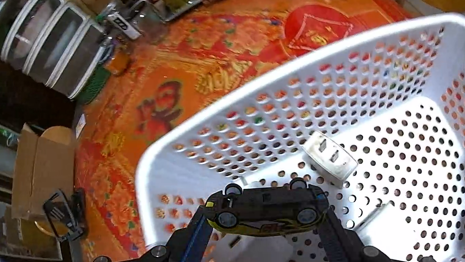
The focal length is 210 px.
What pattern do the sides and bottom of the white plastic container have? They are covered in rows of small holes.
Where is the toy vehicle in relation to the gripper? The toy vehicle is held between the gripper's fingers, over the basket.
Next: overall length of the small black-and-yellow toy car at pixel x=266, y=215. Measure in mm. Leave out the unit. 63
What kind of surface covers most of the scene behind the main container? A red-orange patterned cloth
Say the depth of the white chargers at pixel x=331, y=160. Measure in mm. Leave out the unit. 166
